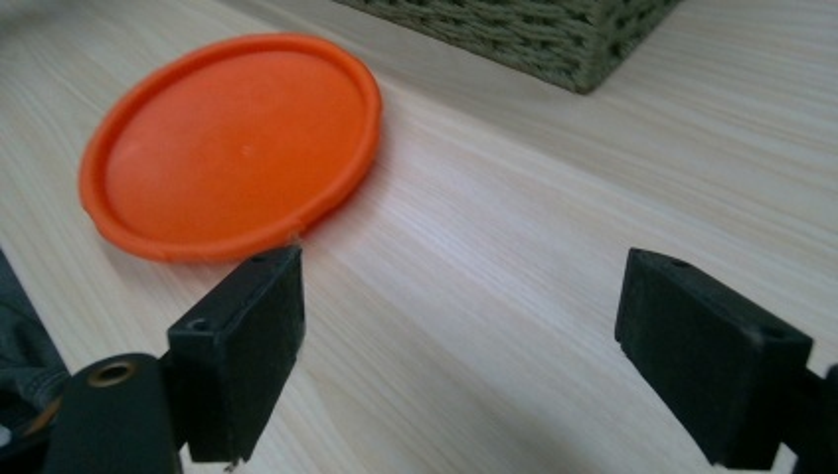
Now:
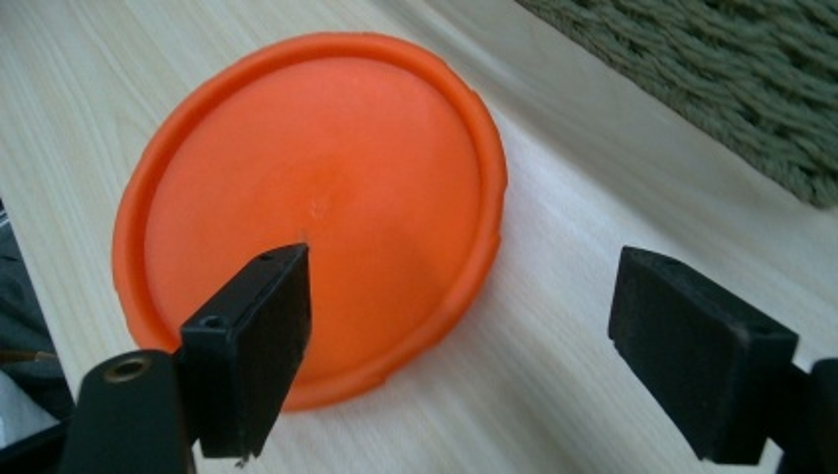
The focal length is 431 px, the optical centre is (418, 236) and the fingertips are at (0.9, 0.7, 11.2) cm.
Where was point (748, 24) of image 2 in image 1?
out of view
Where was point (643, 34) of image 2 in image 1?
[457, 10]
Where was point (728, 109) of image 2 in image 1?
[515, 44]
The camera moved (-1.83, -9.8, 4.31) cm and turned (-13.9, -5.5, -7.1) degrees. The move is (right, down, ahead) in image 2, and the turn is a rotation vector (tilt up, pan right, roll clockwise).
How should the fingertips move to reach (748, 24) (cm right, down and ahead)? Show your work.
Match in image 1: out of view, so can't triangulate
Depth by eye ≈ 11.9 cm
Right of the camera = (x − centre x) × depth ÷ focal length = (748 − 418) × 11.9 ÷ 431 = 9.1 cm
Down from the camera = (y − centre y) × depth ÷ focal length = (24 − 236) × 11.9 ÷ 431 = -5.9 cm
From the fingertips = (right, down, depth) − fingertips = (9.1, -5.9, 11.9) − (0.9, 0.7, 11.2) = (8.2, -6.6, 0.7) cm
Would the fingertips close on that exact spot? no
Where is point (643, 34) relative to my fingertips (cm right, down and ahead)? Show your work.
Match in image 1: (457, 10)
Lens distortion: small
Corrected for the turn = (457, 10) rotated by (13.9, 5.5, 7.1) degrees = (551, -141)
Parallax in y = -141 − 34 = -175 px
Pixels from centre = -141 − 236 = -377 px
Depth = (focal length × move down − pixels from centre × move ahead) ÷ parallax = (431 × (-9.8) − (-377) × 4.31) ÷ (-175) = (-4223.8 − (-1624.87)) ÷ (-175) = -2598.93 ÷ (-175) = 14.9 cm
Right of the camera ≈ 7.9 cm
Down from the camera ≈ -7.1 cm
From the fingertips = (right, down, depth) − fingertips = (7.9, -7.1, 14.9) − (0.9, 0.7, 11.2) = (7.0, -7.8, 3.7) cm
Would the fingertips close on that exact spot? no
